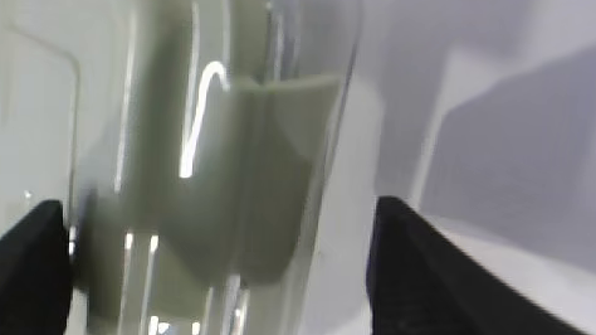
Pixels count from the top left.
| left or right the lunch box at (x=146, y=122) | left |
